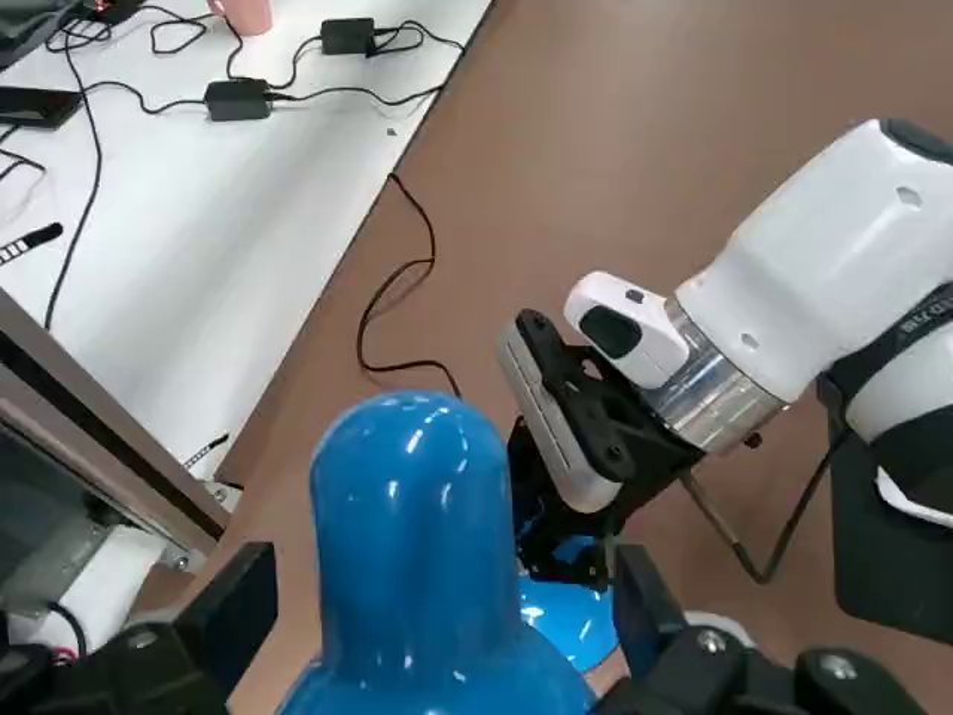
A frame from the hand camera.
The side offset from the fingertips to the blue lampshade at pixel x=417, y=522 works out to 0.6 cm left.
